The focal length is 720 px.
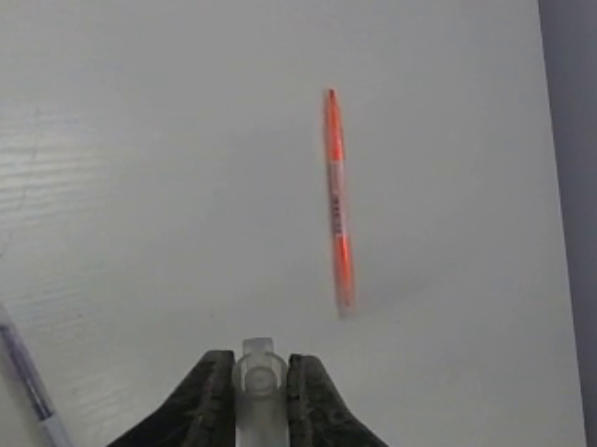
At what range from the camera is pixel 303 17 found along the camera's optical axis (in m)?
0.448

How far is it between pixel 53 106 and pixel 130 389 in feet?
0.444

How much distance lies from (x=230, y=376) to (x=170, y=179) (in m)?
0.243

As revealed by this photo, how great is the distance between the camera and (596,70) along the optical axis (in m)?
0.699

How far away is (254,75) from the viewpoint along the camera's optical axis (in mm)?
414

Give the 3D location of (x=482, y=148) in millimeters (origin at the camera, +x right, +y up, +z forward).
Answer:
(151, 60, 594)

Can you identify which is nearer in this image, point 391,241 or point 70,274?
point 70,274

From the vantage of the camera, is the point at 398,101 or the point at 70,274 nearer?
the point at 70,274

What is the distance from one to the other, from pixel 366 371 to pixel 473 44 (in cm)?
29.0

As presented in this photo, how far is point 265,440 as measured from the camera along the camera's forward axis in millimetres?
152

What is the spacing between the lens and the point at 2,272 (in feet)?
0.977

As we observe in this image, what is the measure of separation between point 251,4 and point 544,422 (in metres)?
0.464

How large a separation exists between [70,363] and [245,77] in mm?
187

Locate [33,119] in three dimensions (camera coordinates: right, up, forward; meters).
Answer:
(-0.116, 0.045, 0.314)

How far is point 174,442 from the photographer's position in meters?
0.092

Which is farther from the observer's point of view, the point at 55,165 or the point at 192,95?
the point at 192,95

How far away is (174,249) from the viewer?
1.191ft

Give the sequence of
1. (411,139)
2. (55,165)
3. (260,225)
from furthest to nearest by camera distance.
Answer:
(411,139) → (260,225) → (55,165)

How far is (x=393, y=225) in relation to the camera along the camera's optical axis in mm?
499

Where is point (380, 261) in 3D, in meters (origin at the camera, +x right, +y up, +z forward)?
(0.056, -0.027, 0.486)

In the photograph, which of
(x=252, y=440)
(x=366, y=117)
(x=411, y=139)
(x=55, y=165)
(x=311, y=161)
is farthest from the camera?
(x=411, y=139)

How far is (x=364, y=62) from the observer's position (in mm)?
487

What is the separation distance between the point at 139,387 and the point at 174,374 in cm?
2.1
